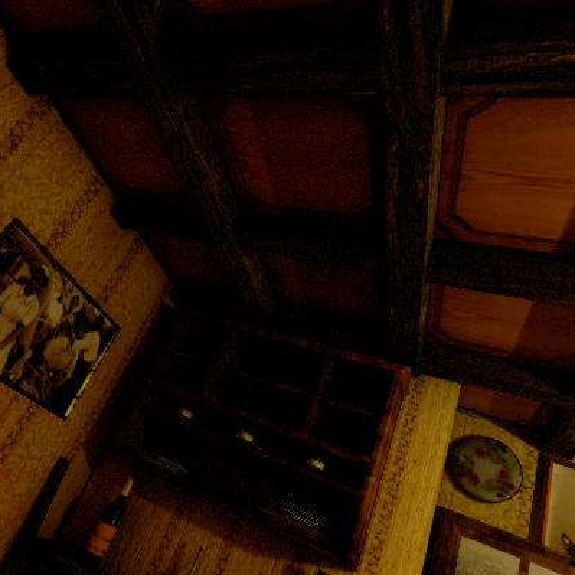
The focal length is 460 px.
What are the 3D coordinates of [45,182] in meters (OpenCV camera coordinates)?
(-1.12, -0.48, 1.98)

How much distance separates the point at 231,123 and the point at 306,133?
0.30 meters

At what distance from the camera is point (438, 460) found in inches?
96.4

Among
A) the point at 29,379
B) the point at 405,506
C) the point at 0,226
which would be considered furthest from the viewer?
the point at 405,506

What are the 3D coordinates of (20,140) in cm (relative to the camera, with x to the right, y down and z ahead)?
(-114, -63, 183)

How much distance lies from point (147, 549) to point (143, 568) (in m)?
0.09

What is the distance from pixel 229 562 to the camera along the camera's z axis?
7.58ft

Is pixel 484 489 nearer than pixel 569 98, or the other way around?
pixel 569 98

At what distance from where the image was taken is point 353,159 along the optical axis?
170cm

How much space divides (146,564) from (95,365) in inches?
42.7

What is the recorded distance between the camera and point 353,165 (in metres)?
1.72

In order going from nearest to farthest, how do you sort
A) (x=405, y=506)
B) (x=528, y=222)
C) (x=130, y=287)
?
(x=528, y=222) → (x=405, y=506) → (x=130, y=287)

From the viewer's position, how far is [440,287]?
2158 mm

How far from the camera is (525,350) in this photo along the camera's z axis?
7.69ft

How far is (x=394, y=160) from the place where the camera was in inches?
58.5

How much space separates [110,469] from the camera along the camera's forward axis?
2676 millimetres

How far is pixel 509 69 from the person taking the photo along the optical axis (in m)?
1.17

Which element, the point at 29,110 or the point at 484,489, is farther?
the point at 484,489

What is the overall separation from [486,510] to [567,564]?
58 centimetres

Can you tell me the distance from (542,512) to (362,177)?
86.3 inches

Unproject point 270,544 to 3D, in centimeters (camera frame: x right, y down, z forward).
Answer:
(-10, 129, 234)

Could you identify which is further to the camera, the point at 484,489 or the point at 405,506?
the point at 484,489

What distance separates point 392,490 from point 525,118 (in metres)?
1.80
